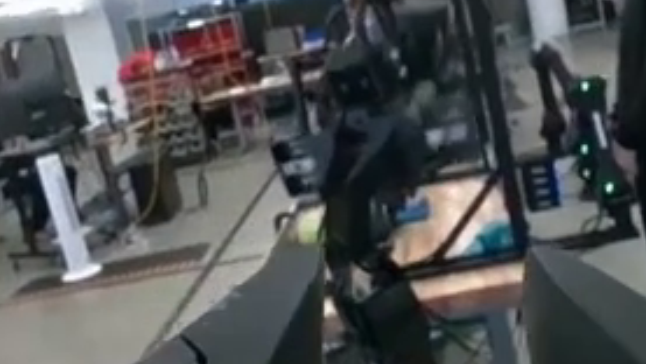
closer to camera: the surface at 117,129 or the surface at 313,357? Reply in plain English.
It's the surface at 313,357.
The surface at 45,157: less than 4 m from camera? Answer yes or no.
no
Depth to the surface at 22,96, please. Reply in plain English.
I'd estimate 5.96 m.
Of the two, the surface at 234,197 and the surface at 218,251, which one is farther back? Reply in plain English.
That's the surface at 234,197.
